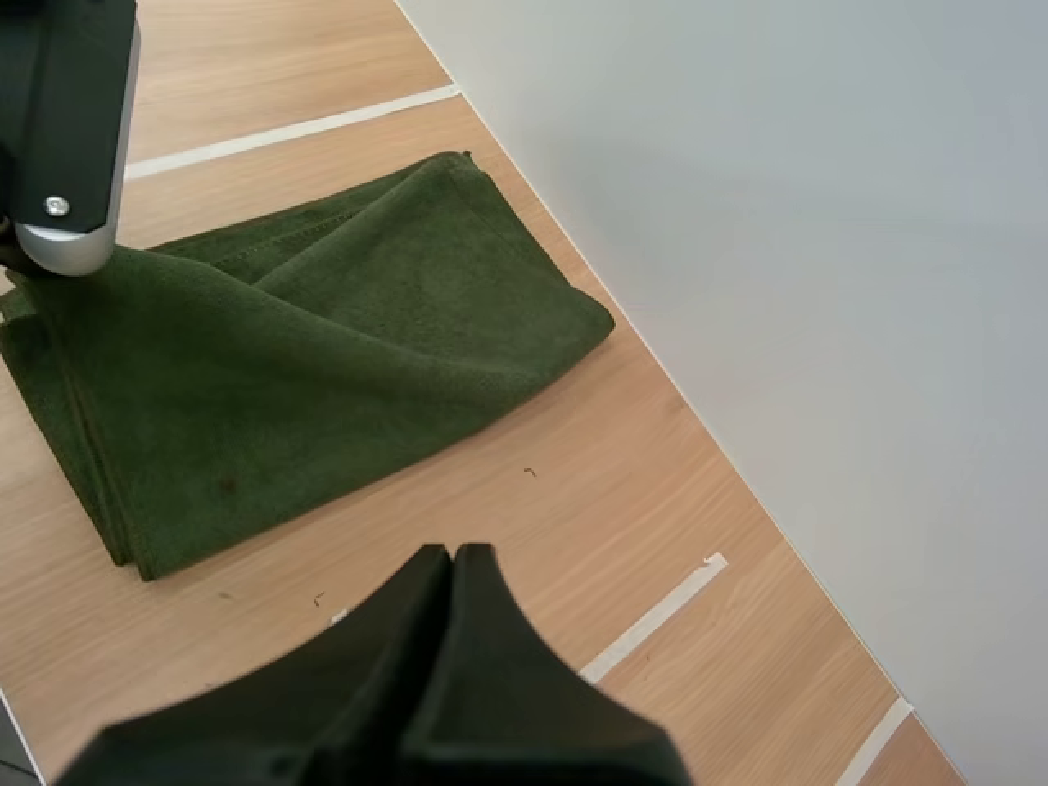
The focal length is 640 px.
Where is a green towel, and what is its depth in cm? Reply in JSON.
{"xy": [241, 372], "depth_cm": 38.3}
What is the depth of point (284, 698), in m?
0.059
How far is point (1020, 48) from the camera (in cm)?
24.9
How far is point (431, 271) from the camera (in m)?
0.459
